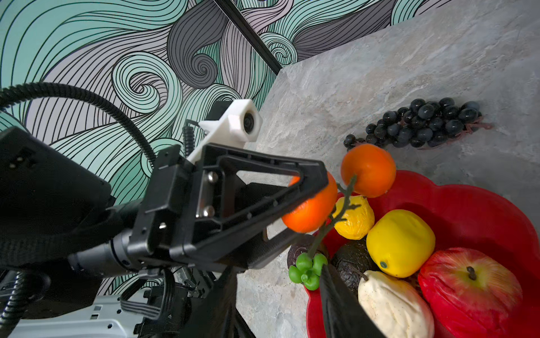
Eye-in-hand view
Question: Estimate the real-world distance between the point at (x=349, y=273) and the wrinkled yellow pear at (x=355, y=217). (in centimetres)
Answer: 6.4 cm

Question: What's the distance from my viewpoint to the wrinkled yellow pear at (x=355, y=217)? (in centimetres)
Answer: I'd estimate 24.9 cm.

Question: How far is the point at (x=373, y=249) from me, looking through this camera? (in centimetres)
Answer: Roughly 22.0 cm.

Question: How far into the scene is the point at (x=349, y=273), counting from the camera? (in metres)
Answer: Estimated at 0.238 m.

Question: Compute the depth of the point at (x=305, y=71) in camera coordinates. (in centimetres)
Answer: Close to 65.0 cm.

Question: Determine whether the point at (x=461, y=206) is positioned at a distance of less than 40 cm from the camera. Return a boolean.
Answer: True

